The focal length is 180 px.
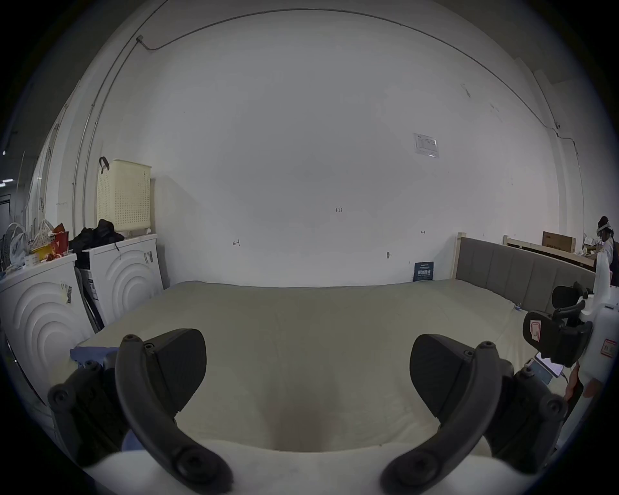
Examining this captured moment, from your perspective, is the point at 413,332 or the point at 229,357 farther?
the point at 413,332

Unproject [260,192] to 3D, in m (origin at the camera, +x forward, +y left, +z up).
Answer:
(1.054, 0.303, 0.337)

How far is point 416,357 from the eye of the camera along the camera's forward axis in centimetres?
7.6

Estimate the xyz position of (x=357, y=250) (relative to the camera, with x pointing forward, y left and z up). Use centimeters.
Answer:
(112.1, -29.5, -1.4)

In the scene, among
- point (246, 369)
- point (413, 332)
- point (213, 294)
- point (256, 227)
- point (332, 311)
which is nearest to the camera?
point (246, 369)

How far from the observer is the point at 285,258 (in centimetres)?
111.8

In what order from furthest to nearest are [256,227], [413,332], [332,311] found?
1. [256,227]
2. [332,311]
3. [413,332]

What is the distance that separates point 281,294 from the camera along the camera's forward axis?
0.98 metres

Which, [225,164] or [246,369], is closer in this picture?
[246,369]

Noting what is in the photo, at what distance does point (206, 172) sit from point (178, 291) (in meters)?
0.78

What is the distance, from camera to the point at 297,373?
0.42 m

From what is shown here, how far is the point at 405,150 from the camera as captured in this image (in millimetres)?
1020

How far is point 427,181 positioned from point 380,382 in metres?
1.24

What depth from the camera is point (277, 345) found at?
21.57 inches

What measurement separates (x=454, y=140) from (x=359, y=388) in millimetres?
1714

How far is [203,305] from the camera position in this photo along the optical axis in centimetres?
79.1

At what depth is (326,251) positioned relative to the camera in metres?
1.12

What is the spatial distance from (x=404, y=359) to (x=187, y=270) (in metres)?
1.36

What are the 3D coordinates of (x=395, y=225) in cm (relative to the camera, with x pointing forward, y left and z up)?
(110.3, -55.3, 14.7)

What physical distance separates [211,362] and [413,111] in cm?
180.7

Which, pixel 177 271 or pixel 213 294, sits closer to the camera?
pixel 213 294

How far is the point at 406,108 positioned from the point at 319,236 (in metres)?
1.16

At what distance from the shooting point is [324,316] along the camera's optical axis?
74.6cm
